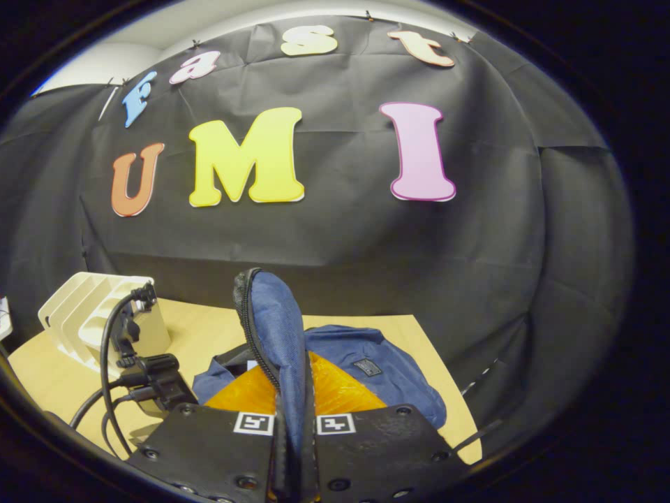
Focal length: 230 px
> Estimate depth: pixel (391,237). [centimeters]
53.1 centimeters
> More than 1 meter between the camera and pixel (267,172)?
no
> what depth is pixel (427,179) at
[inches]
18.4 inches
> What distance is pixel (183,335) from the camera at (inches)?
17.6 inches
